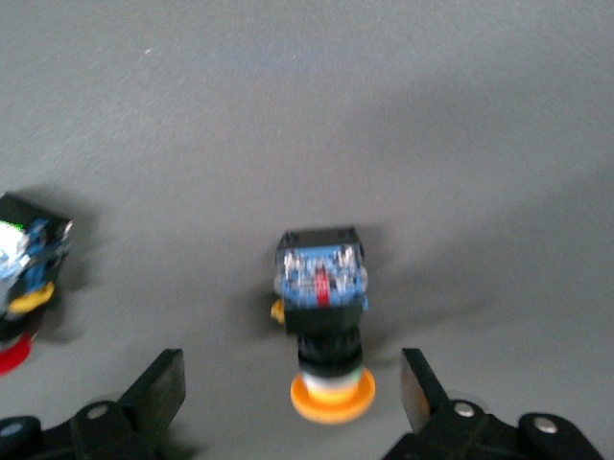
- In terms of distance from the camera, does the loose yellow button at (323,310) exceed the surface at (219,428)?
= no
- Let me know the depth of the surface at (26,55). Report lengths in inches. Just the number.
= 5.9
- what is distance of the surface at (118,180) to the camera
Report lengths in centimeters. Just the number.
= 16.2
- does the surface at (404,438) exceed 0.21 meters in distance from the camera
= no
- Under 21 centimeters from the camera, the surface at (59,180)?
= yes
